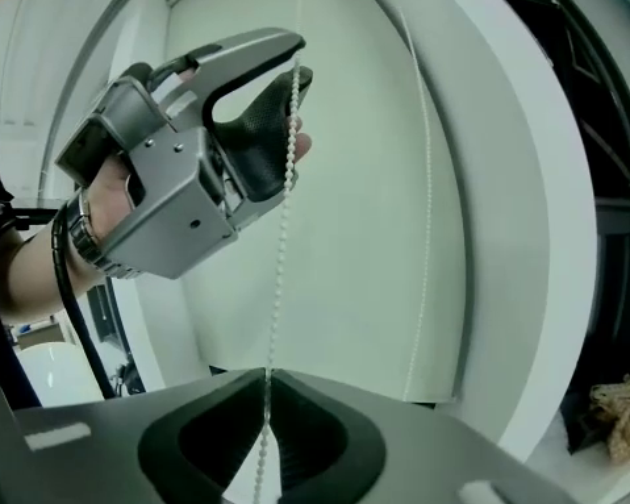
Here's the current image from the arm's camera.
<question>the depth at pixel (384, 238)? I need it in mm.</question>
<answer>Approx. 366 mm</answer>
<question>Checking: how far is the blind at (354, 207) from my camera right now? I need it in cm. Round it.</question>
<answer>Approx. 38 cm</answer>
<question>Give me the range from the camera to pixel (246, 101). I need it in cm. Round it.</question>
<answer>Approx. 42 cm</answer>
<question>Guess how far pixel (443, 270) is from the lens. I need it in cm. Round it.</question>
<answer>Approx. 34 cm</answer>
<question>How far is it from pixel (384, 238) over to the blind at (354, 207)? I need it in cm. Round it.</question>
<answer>Approx. 8 cm</answer>
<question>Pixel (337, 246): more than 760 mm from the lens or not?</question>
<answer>No</answer>
